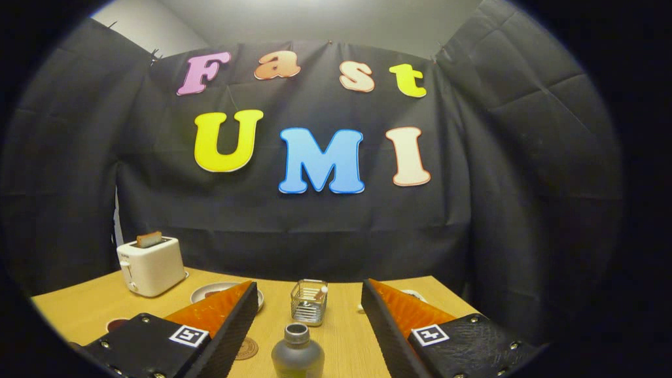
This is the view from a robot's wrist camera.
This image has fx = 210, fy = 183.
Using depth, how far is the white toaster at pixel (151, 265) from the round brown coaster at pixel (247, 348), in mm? Approximately 378 mm.
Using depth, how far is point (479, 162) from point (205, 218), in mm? Approximately 1174 mm.
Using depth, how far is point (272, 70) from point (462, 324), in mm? Approximately 1128 mm.
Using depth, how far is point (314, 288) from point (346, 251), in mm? Approximately 333 mm.
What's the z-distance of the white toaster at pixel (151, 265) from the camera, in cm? Approximately 37.8 cm.
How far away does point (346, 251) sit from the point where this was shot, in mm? Approximately 792 mm.
